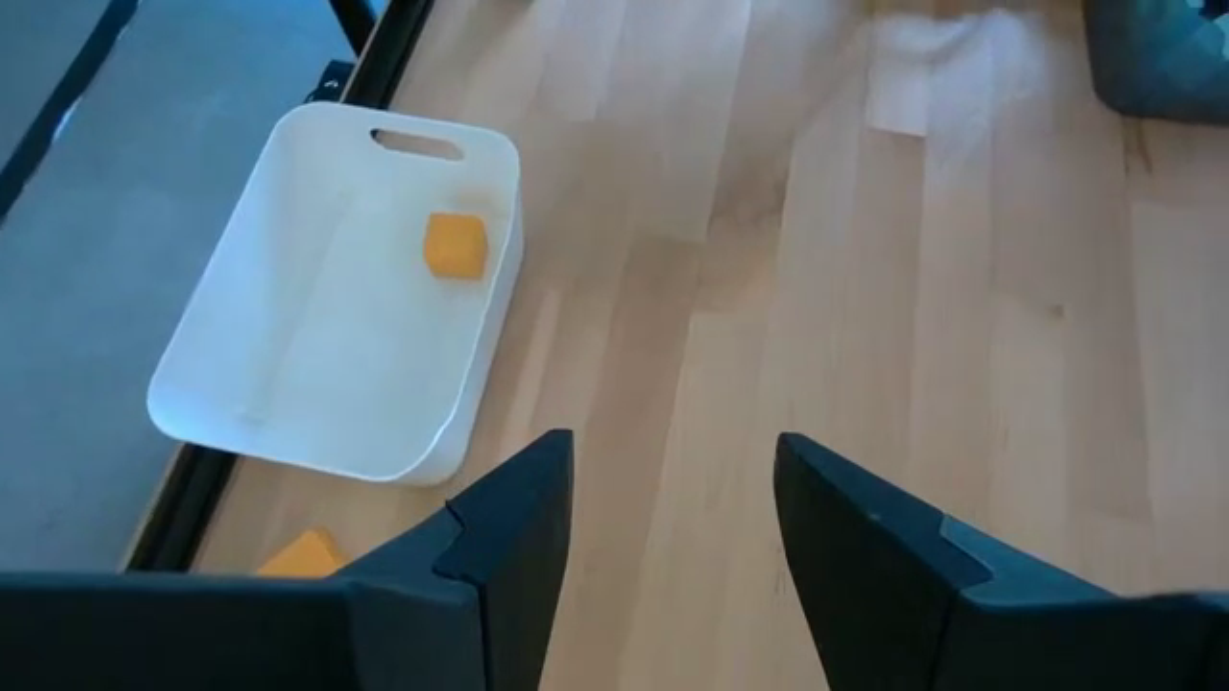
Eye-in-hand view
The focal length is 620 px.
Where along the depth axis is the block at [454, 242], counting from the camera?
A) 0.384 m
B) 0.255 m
A

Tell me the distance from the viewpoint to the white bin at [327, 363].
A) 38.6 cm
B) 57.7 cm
A

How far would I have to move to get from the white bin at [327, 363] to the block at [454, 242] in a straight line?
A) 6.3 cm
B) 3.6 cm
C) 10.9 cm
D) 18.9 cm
C

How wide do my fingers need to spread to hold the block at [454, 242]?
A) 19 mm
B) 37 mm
B

